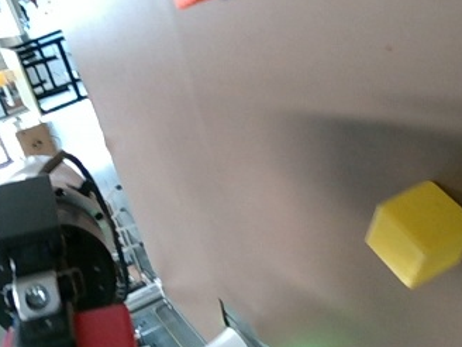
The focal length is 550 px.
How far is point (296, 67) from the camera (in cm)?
49.8
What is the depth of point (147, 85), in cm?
94.5
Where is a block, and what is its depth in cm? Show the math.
Pixel: (421, 233)
Edges: (388, 200), (453, 265)
Span in the image = √((453 - 388)² + (265 - 200)²) = 92 px
Physical span ≈ 6.8 cm
Distance = focal length × physical span / span in the image = 550 × 6.8 / 92 = 40.7 cm
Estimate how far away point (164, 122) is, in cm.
94.6
